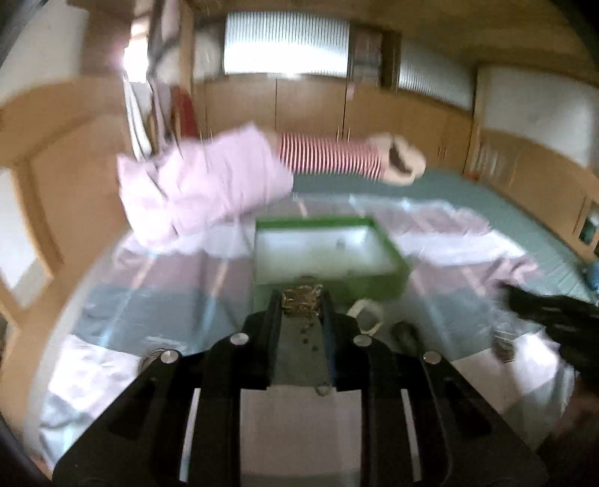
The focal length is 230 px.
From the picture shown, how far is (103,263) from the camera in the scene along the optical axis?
408 millimetres

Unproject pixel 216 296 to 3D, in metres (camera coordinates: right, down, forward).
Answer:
(-0.152, 0.107, 0.391)

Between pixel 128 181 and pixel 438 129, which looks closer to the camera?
pixel 128 181

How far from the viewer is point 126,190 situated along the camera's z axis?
0.47 m

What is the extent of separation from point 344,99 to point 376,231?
3.140ft

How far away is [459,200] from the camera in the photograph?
0.90 metres

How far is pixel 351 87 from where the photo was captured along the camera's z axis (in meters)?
1.06

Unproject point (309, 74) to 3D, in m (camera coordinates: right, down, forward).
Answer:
(0.058, -0.922, 1.067)

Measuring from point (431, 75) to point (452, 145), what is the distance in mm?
529

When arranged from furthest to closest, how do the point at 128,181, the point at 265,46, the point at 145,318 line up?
the point at 265,46
the point at 128,181
the point at 145,318

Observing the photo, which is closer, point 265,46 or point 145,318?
point 145,318

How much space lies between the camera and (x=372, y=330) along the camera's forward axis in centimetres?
33.1

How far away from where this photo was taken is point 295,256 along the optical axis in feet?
1.67

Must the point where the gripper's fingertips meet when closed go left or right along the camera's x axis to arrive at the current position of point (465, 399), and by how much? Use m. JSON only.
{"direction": "right", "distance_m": 0.050}

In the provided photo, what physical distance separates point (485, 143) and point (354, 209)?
1.39m

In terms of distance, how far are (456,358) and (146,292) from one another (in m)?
0.58

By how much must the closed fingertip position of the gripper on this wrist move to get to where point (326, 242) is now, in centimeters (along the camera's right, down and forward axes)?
(6.5, -2.4, 41.8)

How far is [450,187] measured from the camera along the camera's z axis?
105.2 centimetres

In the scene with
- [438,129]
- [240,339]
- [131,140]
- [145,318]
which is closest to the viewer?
[240,339]

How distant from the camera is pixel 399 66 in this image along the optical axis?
1.02 metres

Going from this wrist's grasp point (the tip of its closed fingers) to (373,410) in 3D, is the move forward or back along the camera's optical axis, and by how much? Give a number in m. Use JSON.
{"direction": "back", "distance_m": 0.087}

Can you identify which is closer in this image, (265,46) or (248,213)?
(248,213)

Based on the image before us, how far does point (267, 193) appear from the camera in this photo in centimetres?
69.2

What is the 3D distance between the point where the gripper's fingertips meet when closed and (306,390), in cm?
21.1

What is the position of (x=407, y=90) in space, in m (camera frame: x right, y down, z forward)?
(0.676, -0.922, 1.115)

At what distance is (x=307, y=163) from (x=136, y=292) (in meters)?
0.87

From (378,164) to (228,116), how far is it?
81.6 centimetres
